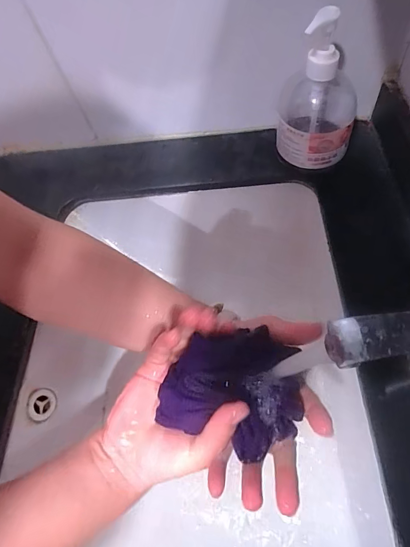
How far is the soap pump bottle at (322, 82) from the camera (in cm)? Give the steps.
Edge pixels: (337, 7), (302, 169)
True size ~ 17.5 cm
Size in pixels = sqrt((337 - 302)**2 + (169 - 7)**2) = 166 px
Focal length ~ 360 px
Depth = focal length * true size / size in pixels = 360 * 17.5 / 166 = 38.0 cm
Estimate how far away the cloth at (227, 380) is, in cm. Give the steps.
Edge pixels: (156, 410), (303, 410)
True size ~ 11.1 cm
Size in pixels = 303 - 156 = 147 px
Depth = focal length * true size / size in pixels = 360 * 11.1 / 147 = 27.2 cm
